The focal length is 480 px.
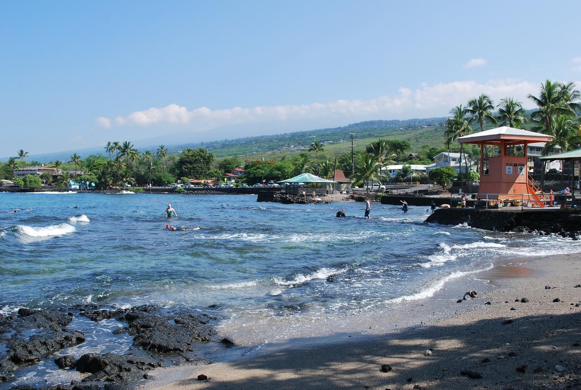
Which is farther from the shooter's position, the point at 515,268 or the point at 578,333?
the point at 515,268

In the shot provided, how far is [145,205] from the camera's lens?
64.6 m

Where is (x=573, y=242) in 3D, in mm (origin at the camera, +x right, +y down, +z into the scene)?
(12746, 2129, 21719)

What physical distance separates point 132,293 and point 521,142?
2771 cm

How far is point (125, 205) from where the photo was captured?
64.8m

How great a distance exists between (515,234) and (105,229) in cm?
2394

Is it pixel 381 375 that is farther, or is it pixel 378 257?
pixel 378 257

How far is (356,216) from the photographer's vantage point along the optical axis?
4056 cm

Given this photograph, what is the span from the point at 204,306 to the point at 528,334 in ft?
22.7

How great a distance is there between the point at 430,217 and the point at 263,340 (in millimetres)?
27170

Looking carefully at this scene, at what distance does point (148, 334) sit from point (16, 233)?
2087cm

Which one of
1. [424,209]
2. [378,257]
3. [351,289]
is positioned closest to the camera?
[351,289]

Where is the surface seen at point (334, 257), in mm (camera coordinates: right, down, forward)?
(1693, 2403, 18609)

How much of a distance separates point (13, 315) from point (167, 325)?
3.58m

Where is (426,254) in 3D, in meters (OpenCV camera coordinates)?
(5.40, 2.34, 19.12)

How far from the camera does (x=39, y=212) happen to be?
48.6 m

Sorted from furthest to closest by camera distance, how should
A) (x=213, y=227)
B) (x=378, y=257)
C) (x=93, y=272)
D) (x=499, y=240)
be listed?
(x=213, y=227) → (x=499, y=240) → (x=378, y=257) → (x=93, y=272)

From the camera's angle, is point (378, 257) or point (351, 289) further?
point (378, 257)

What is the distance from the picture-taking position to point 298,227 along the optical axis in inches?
1225

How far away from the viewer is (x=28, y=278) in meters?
14.6

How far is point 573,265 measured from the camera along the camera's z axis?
14914 millimetres

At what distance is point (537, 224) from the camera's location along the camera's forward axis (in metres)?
26.0

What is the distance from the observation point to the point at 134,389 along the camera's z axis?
6539 mm
